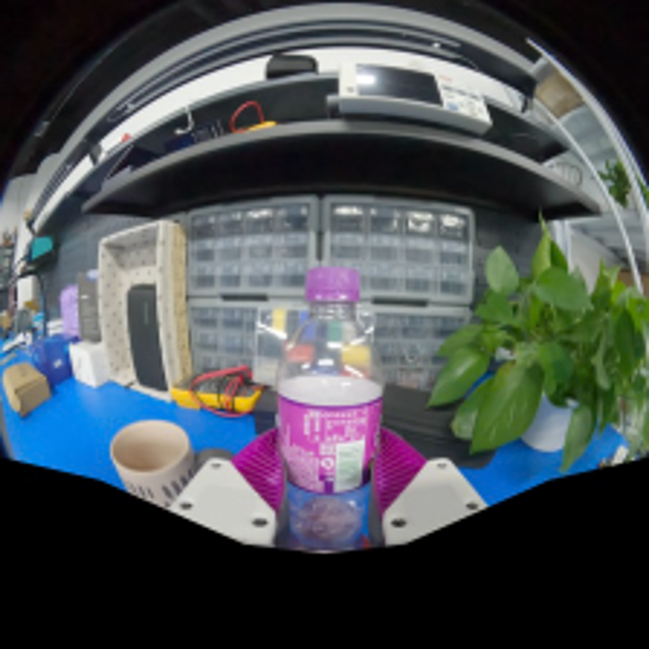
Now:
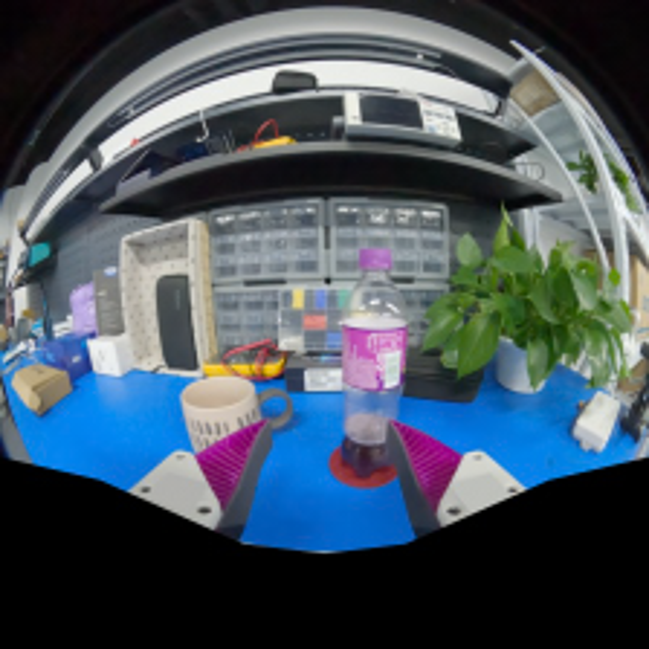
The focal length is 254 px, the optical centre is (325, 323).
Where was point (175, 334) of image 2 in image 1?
[144, 351]
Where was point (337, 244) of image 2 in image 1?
[332, 254]
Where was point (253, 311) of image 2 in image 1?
[231, 330]
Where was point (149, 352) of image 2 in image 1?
[127, 363]
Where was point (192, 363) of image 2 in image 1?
[161, 385]
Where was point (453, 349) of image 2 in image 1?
[470, 411]
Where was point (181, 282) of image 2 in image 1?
[149, 294]
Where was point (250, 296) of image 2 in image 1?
[228, 313]
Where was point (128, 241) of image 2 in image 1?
[106, 244]
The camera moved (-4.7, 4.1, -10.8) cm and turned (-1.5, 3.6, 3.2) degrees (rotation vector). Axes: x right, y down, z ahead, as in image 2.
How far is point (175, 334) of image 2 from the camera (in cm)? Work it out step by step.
Same point in image 1: (144, 351)
Lens distortion: too large to triangulate
Estimated depth ≈ 49.6 cm
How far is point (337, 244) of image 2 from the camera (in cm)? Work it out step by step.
Same point in image 1: (332, 254)
Lens distortion: small
With the camera's turn undone = (332, 254) rotated by (1.5, -3.6, -3.2) degrees = (312, 247)
Disparity in x = 312 − 337 = -25 px
Pixels from centre = 312 − 325 = -13 px
Depth = (focal length × move right − pixels from centre × move ahead) ÷ disparity = (254 × (-4.7) − (-13) × (-10.8)) ÷ (-25) = (-1193.8 − 140.4) ÷ (-25) = -1334.2 ÷ (-25) = 53.4 cm
